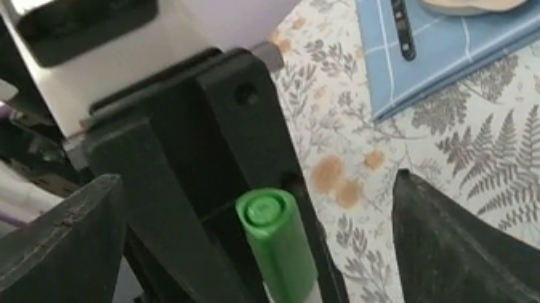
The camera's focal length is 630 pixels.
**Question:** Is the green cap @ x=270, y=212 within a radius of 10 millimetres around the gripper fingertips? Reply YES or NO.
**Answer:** NO

